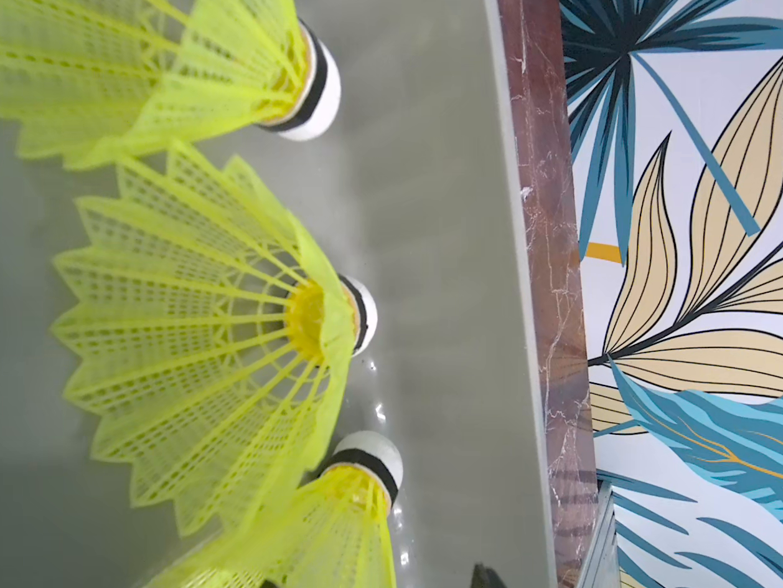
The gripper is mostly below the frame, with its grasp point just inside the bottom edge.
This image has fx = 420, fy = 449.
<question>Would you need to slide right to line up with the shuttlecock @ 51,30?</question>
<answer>no</answer>
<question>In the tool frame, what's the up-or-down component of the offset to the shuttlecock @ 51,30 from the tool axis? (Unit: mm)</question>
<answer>103 up</answer>
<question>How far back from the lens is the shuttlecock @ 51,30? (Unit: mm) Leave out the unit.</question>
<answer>81</answer>
